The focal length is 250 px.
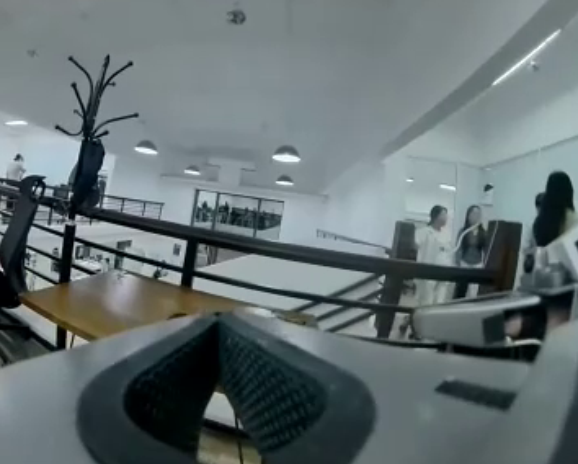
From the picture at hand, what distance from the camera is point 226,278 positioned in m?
1.250

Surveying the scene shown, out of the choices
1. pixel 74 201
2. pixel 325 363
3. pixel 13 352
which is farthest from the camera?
pixel 13 352

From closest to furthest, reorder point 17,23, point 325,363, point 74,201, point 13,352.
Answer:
point 325,363 → point 74,201 → point 13,352 → point 17,23

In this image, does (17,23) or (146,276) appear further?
(17,23)

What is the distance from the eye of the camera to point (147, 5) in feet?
6.427

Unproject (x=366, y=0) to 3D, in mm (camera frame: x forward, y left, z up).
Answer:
(2132, -1070, 2466)

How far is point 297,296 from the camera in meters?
1.254

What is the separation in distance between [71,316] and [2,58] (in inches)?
174.35

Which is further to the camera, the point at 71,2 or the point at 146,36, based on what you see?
the point at 146,36

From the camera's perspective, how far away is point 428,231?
2893 mm

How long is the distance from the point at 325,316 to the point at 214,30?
385.3cm

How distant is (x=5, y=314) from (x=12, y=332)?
0.517 feet

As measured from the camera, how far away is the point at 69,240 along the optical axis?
0.763 m

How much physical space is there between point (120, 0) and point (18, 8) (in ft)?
5.671

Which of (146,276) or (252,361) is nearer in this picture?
(252,361)

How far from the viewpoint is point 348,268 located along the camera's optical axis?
48.27 inches

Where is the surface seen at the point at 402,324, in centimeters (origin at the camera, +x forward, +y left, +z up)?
(299.2, -137.9, -110.0)

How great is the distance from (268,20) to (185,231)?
9.715ft

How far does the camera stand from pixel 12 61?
157.1cm

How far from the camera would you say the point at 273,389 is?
0.084 meters

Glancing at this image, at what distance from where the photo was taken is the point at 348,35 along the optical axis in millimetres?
2689

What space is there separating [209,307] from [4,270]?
1.329 m

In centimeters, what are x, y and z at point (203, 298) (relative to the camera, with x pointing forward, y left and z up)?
(103.8, 36.2, -30.2)
